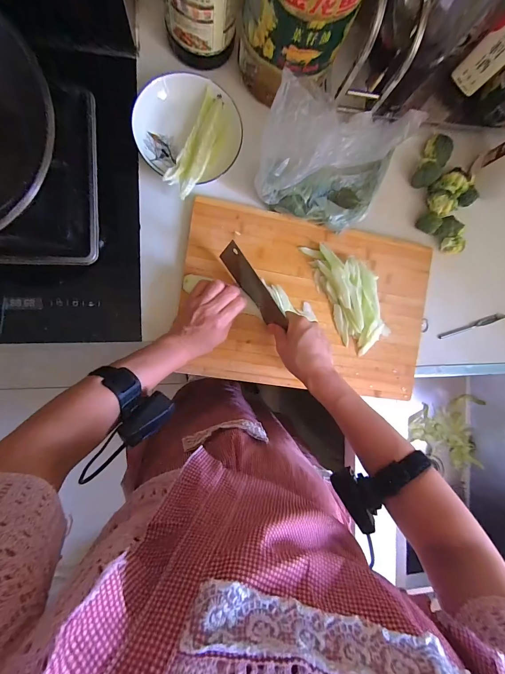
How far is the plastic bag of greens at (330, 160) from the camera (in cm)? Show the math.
Opposite edges: (282, 76), (424, 121)
Physical size ≈ 25.0 cm
Size in the image = √((424 − 282)² + (121 − 76)²) = 149 px
Focal length ≈ 300 px
Depth = focal length × physical size ÷ size in the image = 300 × 25.0 ÷ 149 = 50.3 cm
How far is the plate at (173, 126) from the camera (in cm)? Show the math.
Opposite edges: (198, 74), (198, 184)
Physical size ≈ 18.0 cm
Size in the image = 184 − 74 = 110 px
Depth = focal length × physical size ÷ size in the image = 300 × 18.0 ÷ 110 = 49.1 cm
